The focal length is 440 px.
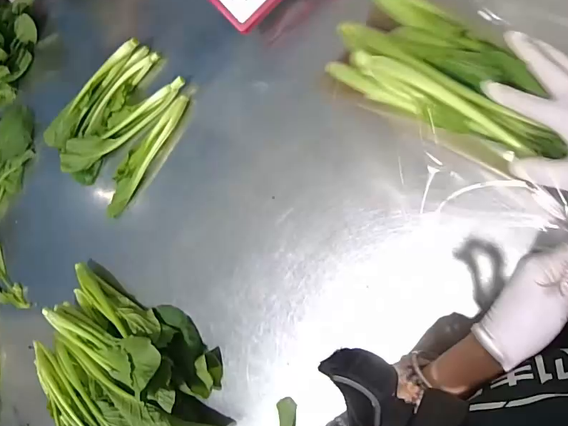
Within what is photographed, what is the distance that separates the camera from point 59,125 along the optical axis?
66.1 cm

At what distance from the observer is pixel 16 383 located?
92.0 cm

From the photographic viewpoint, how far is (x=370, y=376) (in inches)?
8.79

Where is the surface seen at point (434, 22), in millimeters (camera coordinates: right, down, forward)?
(127, -167, 340)

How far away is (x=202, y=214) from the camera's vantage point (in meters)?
0.544

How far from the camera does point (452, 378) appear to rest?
0.944ft

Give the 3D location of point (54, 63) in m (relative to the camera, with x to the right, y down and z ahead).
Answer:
(-0.572, -0.329, 0.906)

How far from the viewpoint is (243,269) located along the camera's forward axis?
0.506m

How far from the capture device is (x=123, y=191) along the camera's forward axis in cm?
61.5

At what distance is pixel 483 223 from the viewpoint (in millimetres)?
366

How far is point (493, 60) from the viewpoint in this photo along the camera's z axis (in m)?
0.294

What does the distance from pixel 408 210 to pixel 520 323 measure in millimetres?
165

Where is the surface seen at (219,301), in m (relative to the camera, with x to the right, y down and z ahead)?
(-0.080, 0.107, 0.523)
